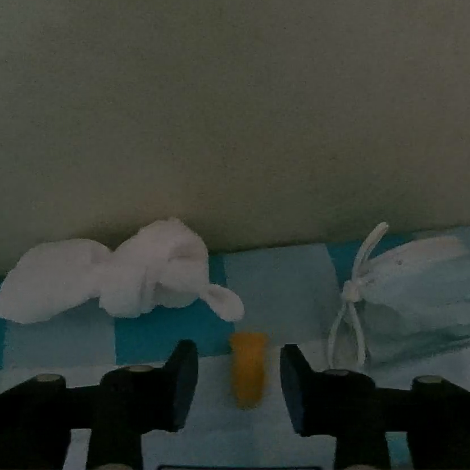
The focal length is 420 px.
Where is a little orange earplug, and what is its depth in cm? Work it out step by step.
Pixel: (249, 361)
Edge pixels: (248, 332), (248, 408)
Size in pixels = 408 - 332 = 76 px
Physical size ~ 3.2 cm
Distance = focal length * physical size / size in pixels = 420 * 3.2 / 76 = 17.7 cm
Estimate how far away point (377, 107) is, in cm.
14.6
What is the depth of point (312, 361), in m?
0.184
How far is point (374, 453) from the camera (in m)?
0.067
